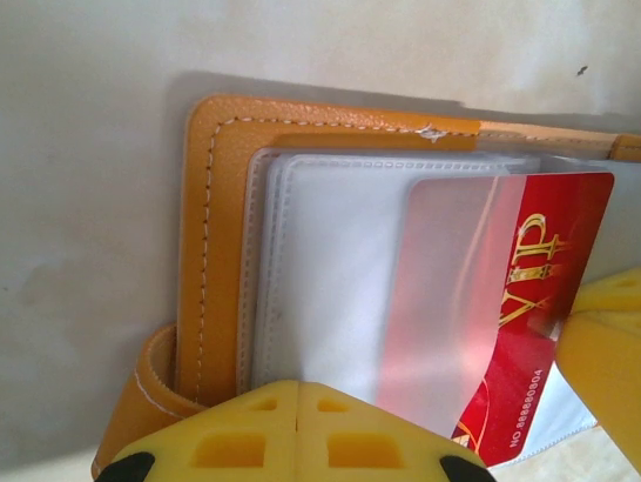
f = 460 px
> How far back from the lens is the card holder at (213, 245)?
around 0.075m
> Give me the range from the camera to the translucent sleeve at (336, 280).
around 0.085m
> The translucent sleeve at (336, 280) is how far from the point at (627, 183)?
around 0.081m
